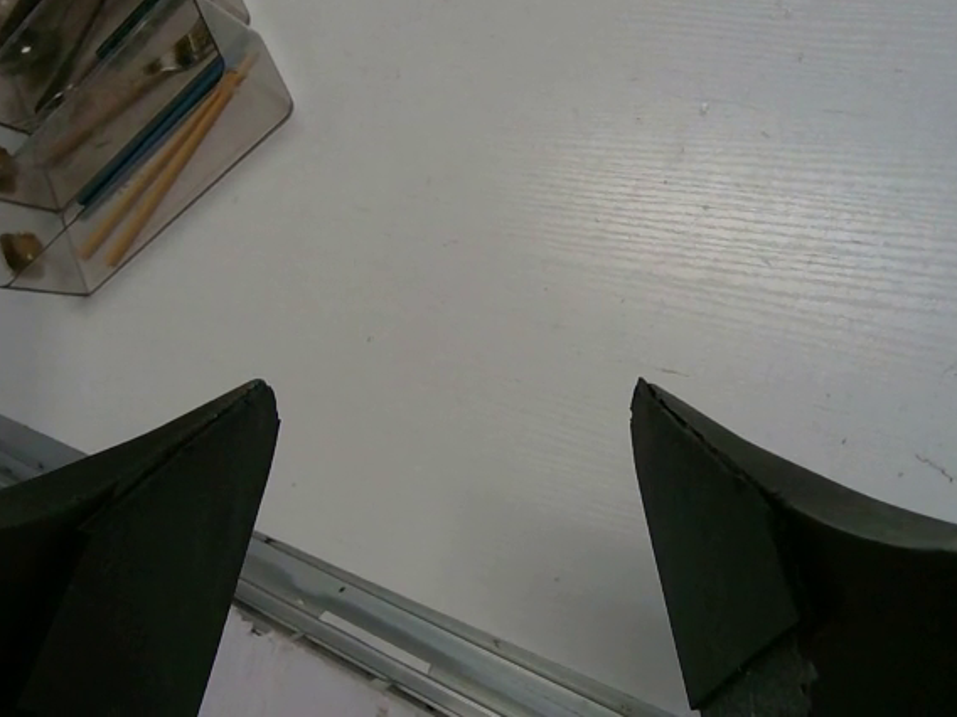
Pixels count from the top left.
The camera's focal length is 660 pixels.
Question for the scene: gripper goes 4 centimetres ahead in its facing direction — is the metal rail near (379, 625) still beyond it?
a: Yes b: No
b: No
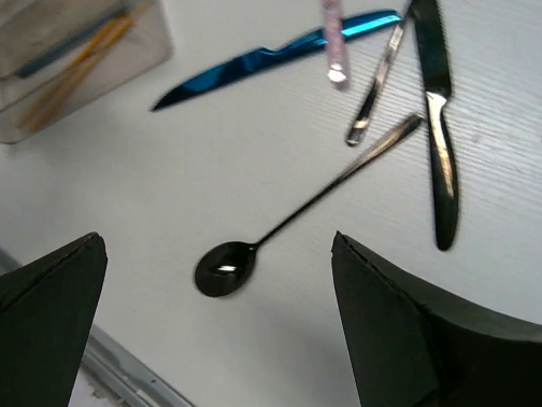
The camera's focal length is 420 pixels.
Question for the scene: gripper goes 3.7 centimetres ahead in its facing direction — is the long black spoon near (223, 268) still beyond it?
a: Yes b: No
a: Yes
